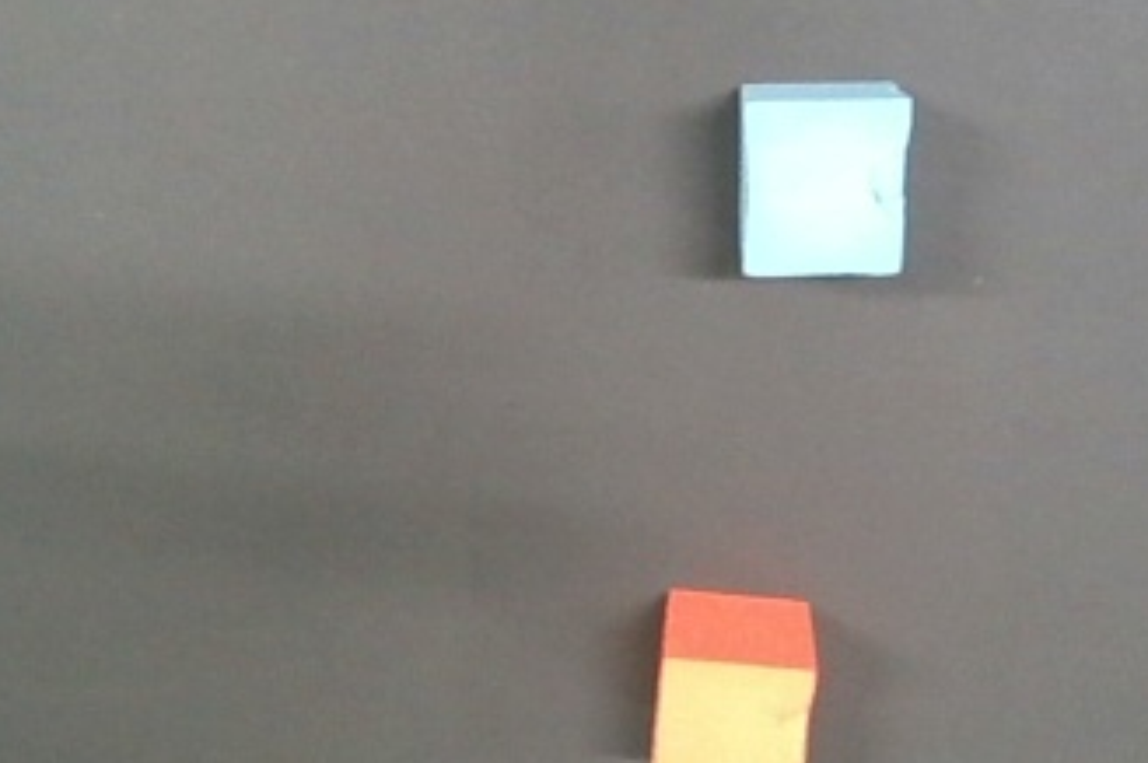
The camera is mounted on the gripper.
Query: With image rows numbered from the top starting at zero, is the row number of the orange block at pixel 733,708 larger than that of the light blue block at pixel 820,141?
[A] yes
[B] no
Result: A
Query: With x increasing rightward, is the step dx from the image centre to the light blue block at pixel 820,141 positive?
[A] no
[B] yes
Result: B
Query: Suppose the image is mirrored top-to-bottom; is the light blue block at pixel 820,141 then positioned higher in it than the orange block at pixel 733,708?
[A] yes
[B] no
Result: B
